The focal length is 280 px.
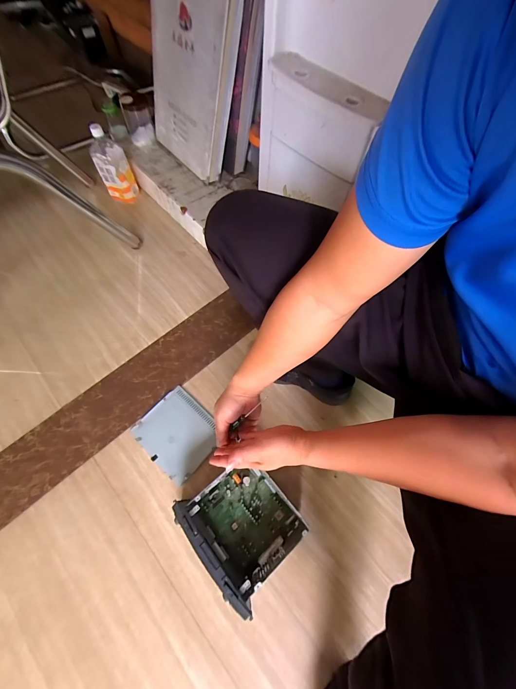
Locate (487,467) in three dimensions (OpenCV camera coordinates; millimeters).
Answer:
(228, 122, 279)

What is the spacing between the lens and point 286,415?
707 millimetres

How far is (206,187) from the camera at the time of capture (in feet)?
2.909

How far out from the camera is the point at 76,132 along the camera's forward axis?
1.179 meters

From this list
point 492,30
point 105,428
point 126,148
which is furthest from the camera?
point 126,148

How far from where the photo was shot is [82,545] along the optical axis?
1.891ft

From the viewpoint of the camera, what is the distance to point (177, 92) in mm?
775

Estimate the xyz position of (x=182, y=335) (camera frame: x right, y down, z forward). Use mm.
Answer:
(-207, -23, 773)

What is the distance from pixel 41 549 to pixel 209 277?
0.746 metres

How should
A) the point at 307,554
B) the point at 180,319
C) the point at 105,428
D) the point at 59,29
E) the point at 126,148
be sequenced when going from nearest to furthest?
the point at 307,554 < the point at 105,428 < the point at 180,319 < the point at 126,148 < the point at 59,29

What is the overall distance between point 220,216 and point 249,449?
13.26 inches

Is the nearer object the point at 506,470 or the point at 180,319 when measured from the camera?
the point at 506,470

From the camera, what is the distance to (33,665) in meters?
0.511

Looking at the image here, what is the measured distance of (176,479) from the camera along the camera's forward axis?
630mm

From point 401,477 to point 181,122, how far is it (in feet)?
3.367

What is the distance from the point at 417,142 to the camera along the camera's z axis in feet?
0.593

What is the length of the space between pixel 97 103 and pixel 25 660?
69.00 inches

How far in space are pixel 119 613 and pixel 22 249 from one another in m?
1.025

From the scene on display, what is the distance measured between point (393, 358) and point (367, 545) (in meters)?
0.441

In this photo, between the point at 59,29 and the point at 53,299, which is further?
the point at 59,29

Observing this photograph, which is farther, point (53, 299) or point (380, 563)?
point (53, 299)

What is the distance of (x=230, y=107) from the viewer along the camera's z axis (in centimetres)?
77.2

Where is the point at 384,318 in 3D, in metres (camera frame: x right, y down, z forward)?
(0.182, -0.037, 0.403)
